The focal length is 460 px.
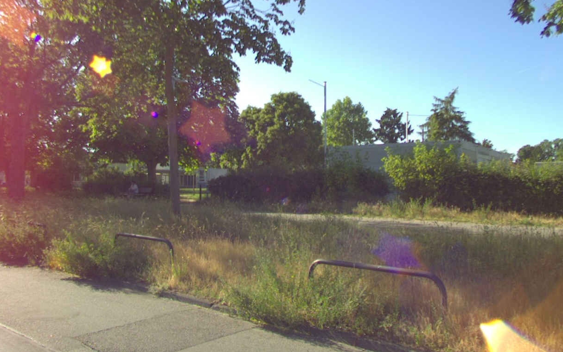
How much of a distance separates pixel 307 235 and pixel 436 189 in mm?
7560

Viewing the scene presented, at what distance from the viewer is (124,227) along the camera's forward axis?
28.4 feet

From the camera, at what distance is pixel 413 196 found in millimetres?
16321

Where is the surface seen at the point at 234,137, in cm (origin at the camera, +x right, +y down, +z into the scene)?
(-309, -246, 3035)

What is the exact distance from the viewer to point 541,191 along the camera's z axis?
14.2 m

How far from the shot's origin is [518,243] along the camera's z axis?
7.78 metres

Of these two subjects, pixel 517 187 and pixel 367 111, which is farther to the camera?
pixel 367 111

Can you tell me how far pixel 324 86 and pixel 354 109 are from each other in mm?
46621

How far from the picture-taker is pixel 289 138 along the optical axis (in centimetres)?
3878

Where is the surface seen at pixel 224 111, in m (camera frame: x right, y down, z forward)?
(-3.87, -4.25, 30.80)

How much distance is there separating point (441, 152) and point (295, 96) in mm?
25026

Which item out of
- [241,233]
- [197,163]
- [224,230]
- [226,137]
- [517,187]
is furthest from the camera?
[197,163]

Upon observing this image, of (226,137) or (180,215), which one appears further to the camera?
(226,137)

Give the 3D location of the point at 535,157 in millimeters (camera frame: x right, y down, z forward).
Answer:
(7732, -559, 14907)

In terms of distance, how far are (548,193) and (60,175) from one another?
2777 cm

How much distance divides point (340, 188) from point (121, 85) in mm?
9608

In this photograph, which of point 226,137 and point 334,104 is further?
point 334,104

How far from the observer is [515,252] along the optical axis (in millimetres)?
6997

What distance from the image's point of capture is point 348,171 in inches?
687

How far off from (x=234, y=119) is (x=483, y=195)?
1793cm

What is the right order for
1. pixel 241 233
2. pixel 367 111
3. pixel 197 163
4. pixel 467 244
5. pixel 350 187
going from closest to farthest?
pixel 467 244
pixel 241 233
pixel 350 187
pixel 197 163
pixel 367 111

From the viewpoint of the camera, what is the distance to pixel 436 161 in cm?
1601

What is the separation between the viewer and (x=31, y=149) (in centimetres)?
4025
